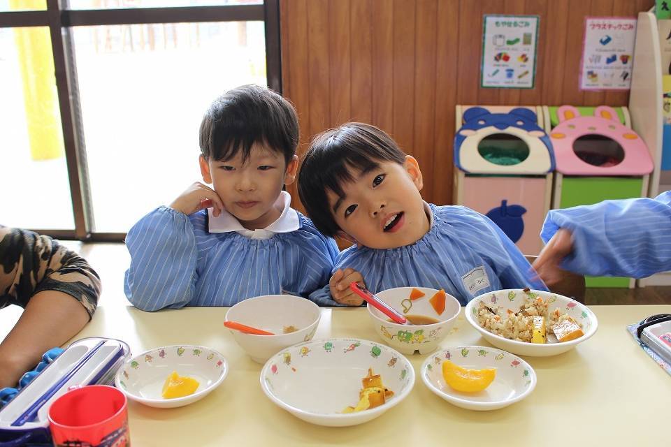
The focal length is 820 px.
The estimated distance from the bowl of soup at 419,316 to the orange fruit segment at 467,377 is 181mm.
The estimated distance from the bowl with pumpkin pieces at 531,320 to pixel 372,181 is 322mm.
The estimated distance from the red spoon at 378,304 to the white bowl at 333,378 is 150mm.
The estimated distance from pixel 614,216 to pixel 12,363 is 845mm.
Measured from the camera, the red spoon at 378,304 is 1079mm away.
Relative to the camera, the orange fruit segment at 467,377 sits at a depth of 935mm.
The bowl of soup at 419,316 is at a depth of 1105mm.
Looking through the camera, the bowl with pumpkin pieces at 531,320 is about 1043mm away.
